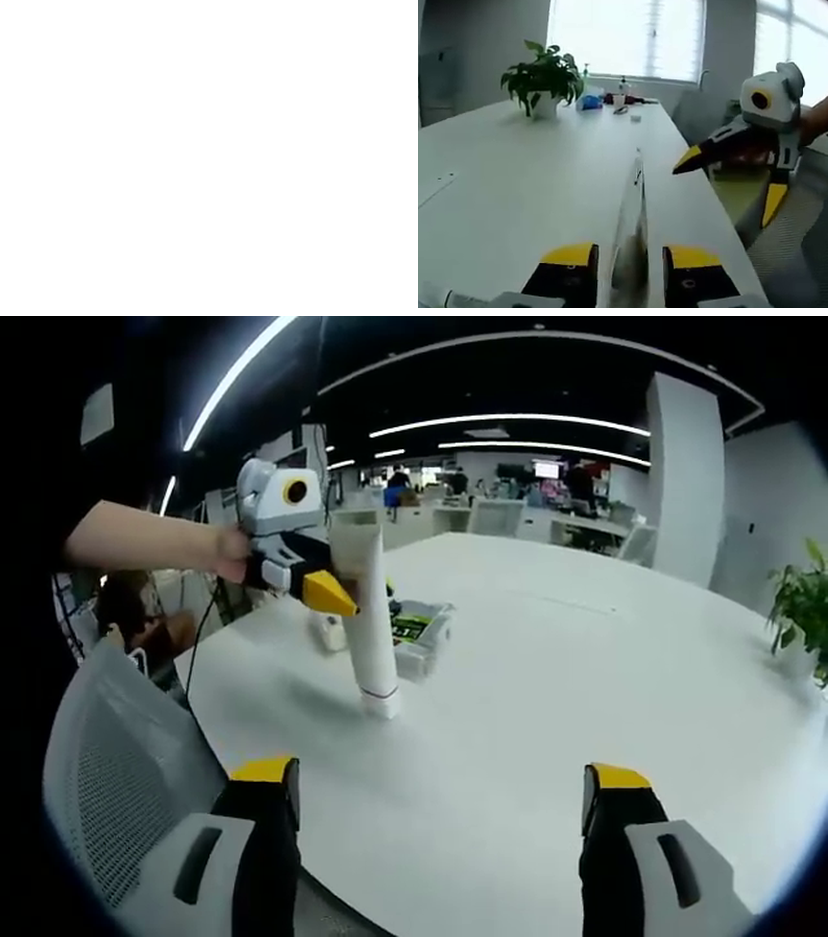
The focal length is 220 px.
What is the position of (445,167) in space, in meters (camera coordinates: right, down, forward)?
(-0.461, 0.040, 0.436)

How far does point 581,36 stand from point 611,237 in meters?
2.46

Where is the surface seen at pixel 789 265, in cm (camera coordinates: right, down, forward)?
(23.0, 16.0, 21.4)

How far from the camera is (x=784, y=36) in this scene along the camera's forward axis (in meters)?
2.00

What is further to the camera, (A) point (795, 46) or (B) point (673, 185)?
(A) point (795, 46)

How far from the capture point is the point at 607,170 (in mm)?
513

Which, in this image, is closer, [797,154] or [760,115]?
[797,154]

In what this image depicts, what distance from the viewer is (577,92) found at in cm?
102.7

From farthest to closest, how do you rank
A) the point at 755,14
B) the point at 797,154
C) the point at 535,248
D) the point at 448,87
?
the point at 448,87, the point at 755,14, the point at 535,248, the point at 797,154

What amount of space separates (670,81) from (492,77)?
2.19 metres

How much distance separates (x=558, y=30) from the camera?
220.5 centimetres

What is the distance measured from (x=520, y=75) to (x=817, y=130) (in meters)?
1.02

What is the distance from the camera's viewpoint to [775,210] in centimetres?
16.7

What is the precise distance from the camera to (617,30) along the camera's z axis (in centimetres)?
219.3

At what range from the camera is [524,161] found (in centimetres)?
52.6

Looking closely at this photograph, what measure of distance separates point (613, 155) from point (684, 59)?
82.49 inches

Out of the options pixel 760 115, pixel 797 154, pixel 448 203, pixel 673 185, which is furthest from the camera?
pixel 673 185

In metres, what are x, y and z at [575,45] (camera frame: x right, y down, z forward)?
(-0.547, -1.231, 2.268)

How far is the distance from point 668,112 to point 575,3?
1.70 meters

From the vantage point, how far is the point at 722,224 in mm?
338

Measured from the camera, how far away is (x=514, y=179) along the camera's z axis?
433 millimetres

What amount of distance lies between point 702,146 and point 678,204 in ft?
0.49
